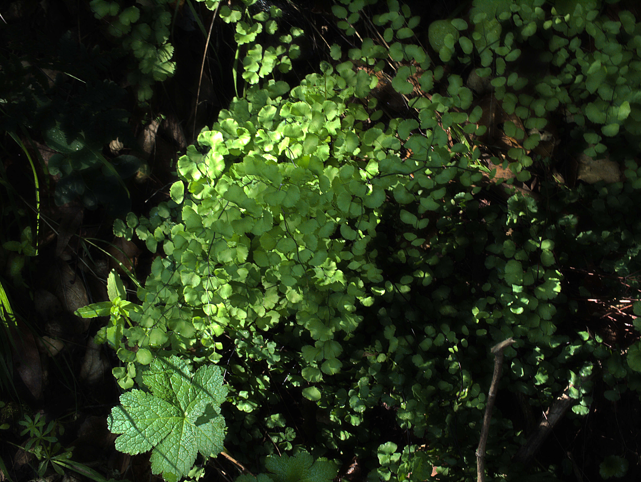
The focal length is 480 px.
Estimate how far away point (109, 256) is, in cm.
43.5
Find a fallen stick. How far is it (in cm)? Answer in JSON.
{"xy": [546, 425], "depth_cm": 35.0}
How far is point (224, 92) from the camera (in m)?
0.430
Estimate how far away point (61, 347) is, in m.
0.431
